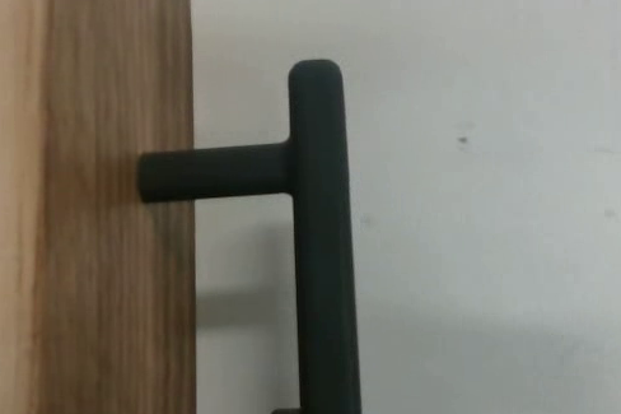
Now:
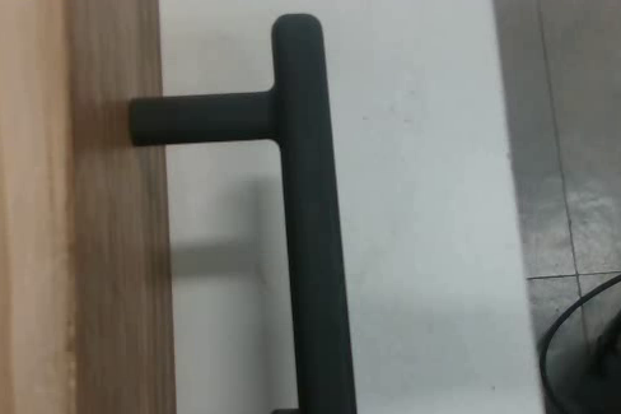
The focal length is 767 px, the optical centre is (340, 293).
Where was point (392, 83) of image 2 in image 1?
out of view
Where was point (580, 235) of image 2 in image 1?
out of view
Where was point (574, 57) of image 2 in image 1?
out of view
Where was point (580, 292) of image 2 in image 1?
out of view
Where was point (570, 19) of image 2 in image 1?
out of view
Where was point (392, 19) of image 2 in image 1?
out of view
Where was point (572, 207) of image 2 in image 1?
out of view
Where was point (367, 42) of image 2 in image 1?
out of view
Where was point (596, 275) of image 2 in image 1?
out of view
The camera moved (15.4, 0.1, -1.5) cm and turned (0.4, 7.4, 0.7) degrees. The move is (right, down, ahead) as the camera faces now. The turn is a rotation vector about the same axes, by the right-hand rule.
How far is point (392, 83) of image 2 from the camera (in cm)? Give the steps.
In image 1: out of view, so can't triangulate
Estimated depth ≈ 29.2 cm
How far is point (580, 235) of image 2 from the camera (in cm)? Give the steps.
In image 1: out of view, so can't triangulate
Estimated depth ≈ 103.5 cm
